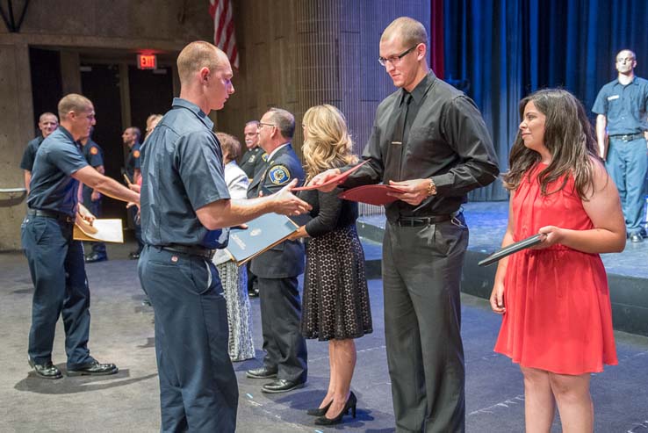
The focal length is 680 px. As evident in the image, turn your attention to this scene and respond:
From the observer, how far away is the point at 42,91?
30.0 feet

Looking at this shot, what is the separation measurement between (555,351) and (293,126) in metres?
2.11

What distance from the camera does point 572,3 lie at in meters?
9.39

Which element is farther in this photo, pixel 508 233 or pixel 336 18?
pixel 336 18

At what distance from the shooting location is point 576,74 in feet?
31.4

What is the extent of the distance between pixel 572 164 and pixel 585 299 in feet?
1.49

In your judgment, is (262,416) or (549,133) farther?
(262,416)

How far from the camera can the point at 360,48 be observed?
823 centimetres

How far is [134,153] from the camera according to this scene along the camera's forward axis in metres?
8.16

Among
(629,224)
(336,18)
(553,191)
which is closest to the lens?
(553,191)

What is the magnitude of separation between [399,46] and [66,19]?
7.86 meters

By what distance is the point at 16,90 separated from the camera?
29.3 feet

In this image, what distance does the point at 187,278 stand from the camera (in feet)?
7.73

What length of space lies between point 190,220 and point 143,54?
824cm

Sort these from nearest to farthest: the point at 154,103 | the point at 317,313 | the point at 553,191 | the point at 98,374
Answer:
the point at 553,191 < the point at 317,313 < the point at 98,374 < the point at 154,103

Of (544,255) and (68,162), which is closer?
(544,255)

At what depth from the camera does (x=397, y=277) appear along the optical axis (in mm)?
2699

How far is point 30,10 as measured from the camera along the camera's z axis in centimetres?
897

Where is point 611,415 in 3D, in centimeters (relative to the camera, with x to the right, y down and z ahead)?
(136, 94, 321)

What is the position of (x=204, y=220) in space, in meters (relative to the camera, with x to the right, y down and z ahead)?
(-0.40, 0.01, 2.27)

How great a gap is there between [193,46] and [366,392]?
2137mm

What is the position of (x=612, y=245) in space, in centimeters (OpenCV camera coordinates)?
(96, 10, 225)

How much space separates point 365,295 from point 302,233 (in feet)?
1.44
